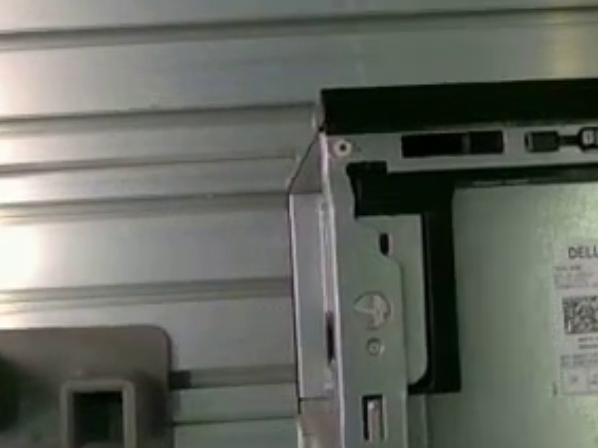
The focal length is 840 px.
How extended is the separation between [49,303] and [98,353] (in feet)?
0.107

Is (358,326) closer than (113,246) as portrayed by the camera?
Yes

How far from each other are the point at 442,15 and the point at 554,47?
0.055 metres

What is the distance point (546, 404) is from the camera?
8.87 inches

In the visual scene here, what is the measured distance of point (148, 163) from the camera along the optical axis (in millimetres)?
381

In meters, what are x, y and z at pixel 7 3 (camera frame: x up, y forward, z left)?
(0.101, 0.382, 0.134)

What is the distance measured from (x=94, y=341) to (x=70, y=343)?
1.0 centimetres

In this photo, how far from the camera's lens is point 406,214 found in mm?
214

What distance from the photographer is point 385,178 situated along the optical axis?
0.709 feet

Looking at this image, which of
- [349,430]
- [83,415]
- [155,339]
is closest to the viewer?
[349,430]

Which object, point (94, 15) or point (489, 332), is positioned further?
point (94, 15)

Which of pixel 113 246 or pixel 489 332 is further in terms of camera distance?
pixel 113 246

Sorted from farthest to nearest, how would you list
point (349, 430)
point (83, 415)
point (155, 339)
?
point (155, 339) → point (83, 415) → point (349, 430)

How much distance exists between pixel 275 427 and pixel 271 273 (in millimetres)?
70

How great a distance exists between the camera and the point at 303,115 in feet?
1.270

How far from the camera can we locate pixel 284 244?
38.2 centimetres

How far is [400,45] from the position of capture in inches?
15.45

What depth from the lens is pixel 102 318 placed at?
37.4cm

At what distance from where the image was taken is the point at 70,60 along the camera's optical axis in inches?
15.03

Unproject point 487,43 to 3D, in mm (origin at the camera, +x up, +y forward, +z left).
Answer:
(84, 395, -87)

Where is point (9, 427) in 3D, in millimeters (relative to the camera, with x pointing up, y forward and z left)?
(-91, 362, 129)

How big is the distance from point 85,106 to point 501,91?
221mm

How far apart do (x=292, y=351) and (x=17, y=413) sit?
0.412 feet
